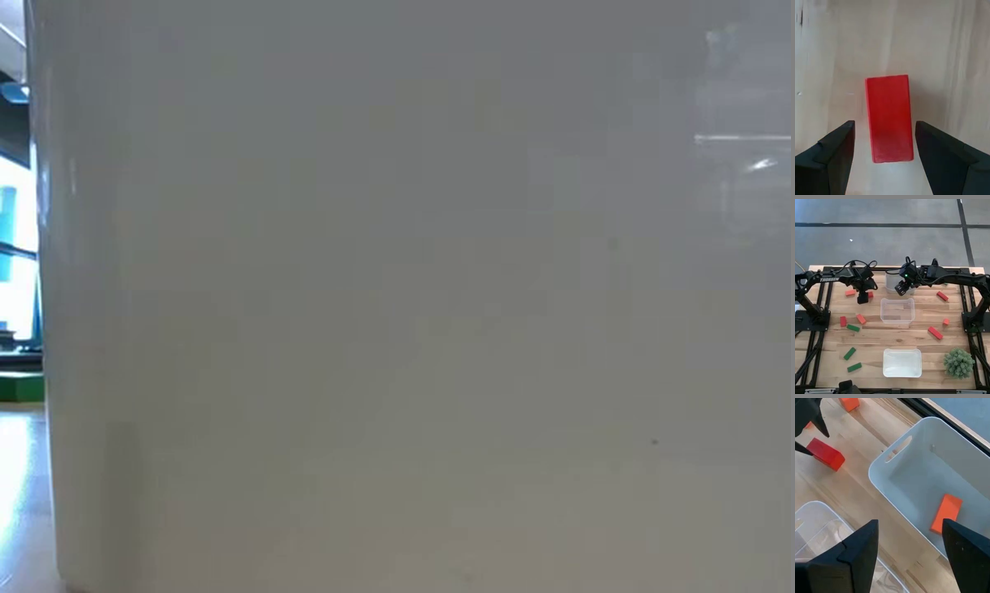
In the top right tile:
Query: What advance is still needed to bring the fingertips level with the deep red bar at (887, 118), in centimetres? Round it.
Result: 1
